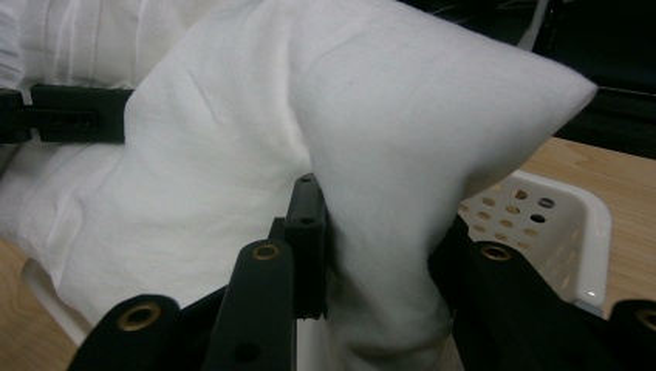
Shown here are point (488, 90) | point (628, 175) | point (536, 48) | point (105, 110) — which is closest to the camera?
point (488, 90)

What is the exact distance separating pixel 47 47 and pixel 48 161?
4.9cm

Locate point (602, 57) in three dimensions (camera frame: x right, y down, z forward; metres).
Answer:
(0.542, -0.251, 0.658)

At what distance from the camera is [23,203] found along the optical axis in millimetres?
152

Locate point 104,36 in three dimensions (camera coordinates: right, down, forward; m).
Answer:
(-0.096, -0.064, 0.144)

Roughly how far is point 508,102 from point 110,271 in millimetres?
128

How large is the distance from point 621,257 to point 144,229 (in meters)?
0.300

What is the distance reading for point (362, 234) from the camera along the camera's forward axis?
7.8 centimetres

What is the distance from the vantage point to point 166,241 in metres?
0.107

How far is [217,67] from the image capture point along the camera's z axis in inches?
4.28

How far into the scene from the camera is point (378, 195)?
7.4cm

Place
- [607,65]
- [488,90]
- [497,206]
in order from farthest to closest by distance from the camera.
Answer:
[607,65], [497,206], [488,90]

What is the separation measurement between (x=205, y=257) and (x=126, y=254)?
0.100 ft

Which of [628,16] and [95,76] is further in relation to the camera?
[628,16]

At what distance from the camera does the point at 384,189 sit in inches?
2.86

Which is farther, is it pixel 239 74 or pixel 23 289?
pixel 23 289

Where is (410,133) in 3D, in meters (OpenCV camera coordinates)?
(0.017, -0.010, 0.068)

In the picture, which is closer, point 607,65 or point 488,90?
point 488,90

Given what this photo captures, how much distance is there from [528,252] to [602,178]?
11.7cm

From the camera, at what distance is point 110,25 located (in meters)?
0.142

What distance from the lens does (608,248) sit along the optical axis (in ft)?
0.536

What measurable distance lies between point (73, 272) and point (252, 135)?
0.089 meters

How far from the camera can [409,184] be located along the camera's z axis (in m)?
0.070
